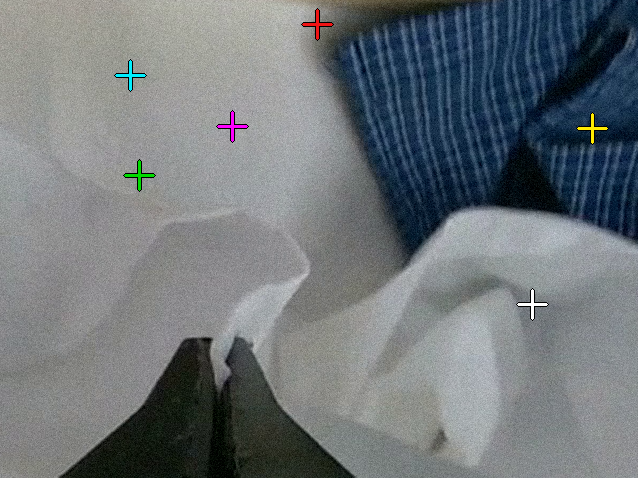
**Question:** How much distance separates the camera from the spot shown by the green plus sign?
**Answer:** 23.6 cm.

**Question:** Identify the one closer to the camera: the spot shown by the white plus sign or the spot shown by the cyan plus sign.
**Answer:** The spot shown by the cyan plus sign.

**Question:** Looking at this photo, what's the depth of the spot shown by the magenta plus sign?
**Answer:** 26.1 cm.

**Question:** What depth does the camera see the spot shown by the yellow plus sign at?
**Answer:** 31.1 cm.

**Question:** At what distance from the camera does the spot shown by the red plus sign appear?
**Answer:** 28.5 cm.

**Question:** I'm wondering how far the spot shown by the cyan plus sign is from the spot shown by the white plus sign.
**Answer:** 17.1 cm.

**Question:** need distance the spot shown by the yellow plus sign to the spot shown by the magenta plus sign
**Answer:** 13.3 cm.

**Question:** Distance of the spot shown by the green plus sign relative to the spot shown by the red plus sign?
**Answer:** 8.9 cm.

